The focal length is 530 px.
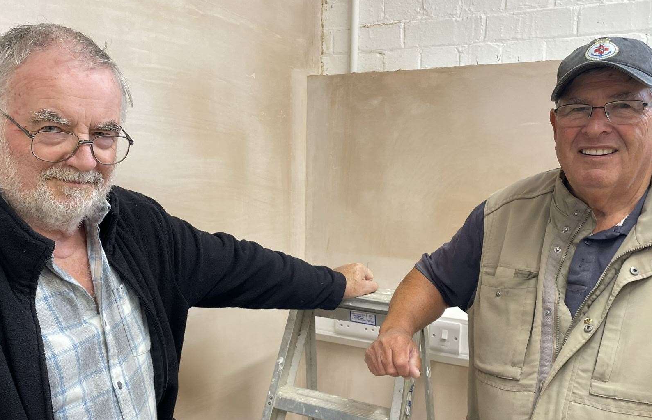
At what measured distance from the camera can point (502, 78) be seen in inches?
68.0

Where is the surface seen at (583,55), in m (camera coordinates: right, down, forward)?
(0.52, -0.32, 1.09)

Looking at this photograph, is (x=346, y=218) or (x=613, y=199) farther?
(x=346, y=218)

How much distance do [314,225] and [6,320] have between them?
1369 mm

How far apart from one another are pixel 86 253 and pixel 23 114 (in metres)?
0.32

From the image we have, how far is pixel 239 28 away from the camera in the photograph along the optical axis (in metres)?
1.68

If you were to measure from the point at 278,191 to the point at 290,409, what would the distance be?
0.78 meters

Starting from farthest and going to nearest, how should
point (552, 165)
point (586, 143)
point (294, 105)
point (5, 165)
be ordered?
point (294, 105), point (552, 165), point (586, 143), point (5, 165)

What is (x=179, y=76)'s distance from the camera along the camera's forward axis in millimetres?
1465

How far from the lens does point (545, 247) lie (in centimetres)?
118

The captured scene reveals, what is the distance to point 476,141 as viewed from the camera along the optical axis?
1784 mm

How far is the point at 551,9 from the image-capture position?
1698 millimetres

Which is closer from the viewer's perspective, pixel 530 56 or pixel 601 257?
pixel 601 257

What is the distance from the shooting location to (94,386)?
3.25 ft

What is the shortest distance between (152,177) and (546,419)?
3.59ft

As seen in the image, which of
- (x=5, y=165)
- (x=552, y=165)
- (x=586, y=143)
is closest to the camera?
(x=5, y=165)

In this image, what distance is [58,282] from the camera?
0.98 metres

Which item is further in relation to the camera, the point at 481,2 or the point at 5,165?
the point at 481,2

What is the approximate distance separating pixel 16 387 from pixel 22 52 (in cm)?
57

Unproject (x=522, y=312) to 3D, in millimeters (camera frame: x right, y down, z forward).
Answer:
(434, 226, 1181)

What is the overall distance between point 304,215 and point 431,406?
867mm

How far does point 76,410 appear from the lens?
96 cm

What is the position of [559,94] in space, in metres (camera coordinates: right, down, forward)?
(0.51, -0.25, 1.16)
